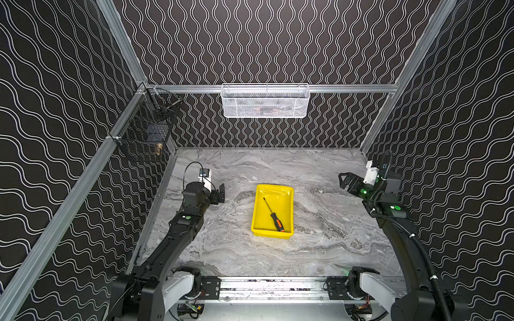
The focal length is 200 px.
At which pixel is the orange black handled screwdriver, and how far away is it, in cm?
(278, 224), 89.4 cm
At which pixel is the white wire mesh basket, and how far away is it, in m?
(264, 100), 0.617 m
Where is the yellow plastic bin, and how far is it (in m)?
(280, 199), 1.007 m
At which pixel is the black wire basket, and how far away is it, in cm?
(145, 135), 93.8 cm
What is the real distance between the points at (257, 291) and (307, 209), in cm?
42.4
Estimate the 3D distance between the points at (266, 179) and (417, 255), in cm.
72.6
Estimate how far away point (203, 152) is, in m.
1.208
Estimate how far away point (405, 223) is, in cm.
51.6
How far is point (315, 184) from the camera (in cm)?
105.8
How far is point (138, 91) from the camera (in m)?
0.908
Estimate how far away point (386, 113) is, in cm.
103.6
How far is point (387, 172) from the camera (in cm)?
57.4
